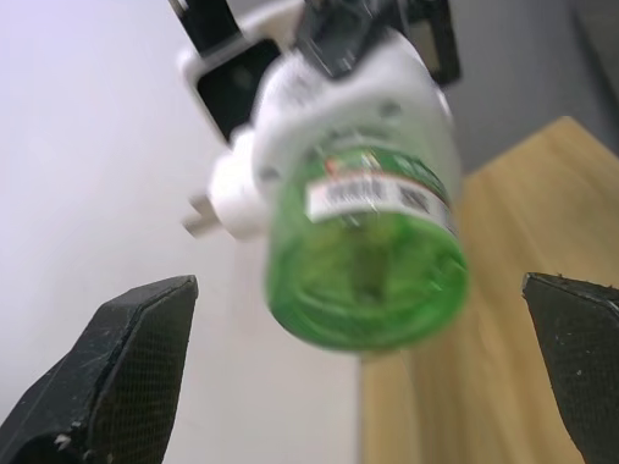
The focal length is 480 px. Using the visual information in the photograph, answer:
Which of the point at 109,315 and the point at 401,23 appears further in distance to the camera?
the point at 401,23

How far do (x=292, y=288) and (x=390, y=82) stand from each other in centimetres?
5.6

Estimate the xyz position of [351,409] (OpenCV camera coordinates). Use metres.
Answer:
(0.035, 0.148, 0.395)

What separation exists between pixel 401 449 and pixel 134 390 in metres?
0.357

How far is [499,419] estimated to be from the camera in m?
0.337

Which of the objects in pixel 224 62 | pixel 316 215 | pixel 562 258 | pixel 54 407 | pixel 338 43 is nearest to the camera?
pixel 54 407

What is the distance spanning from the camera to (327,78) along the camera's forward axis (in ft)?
0.402

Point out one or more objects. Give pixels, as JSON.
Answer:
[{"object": "liquid bottle", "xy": [368, 266]}]

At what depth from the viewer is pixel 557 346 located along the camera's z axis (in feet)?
0.289

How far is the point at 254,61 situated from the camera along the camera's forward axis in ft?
0.674

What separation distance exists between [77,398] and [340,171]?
2.58 inches

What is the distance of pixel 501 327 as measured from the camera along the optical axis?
400 mm

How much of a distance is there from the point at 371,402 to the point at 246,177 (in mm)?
342

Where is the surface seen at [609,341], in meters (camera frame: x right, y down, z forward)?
(0.047, 0.017, 0.073)

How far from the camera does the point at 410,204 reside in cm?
9.2

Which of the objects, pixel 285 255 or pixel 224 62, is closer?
pixel 285 255

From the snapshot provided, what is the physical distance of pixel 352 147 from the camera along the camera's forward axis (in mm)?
111

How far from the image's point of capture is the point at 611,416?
0.071 metres
